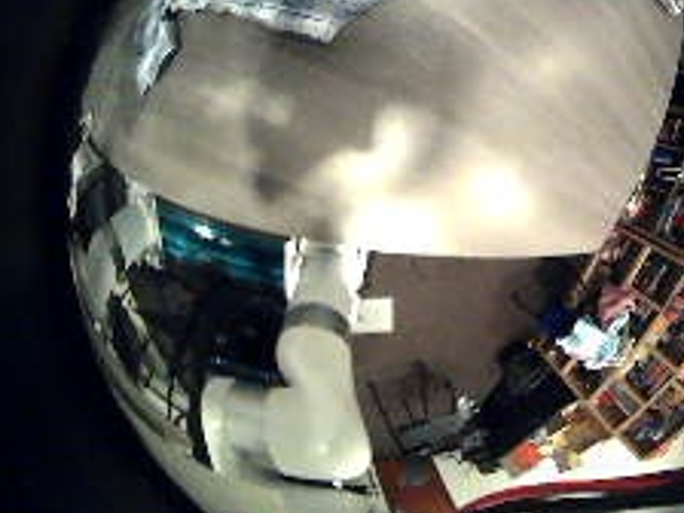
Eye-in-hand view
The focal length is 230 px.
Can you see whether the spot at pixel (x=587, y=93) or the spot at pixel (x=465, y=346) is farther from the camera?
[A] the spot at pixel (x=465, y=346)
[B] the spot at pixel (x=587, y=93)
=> [A]
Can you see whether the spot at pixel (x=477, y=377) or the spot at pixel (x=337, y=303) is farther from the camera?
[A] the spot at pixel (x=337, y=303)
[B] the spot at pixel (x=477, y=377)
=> [B]
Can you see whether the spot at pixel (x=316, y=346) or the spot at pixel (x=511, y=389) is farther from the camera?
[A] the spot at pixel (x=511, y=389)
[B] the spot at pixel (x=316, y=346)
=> [A]
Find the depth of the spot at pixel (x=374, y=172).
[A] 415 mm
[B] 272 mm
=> [B]
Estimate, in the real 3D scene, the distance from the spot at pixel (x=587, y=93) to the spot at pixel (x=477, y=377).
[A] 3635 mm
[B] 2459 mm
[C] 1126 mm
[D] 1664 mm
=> [B]
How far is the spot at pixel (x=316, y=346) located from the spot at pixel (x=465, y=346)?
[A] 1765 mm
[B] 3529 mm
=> [A]
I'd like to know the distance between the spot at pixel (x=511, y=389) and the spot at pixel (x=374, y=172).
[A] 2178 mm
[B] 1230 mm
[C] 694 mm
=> [A]
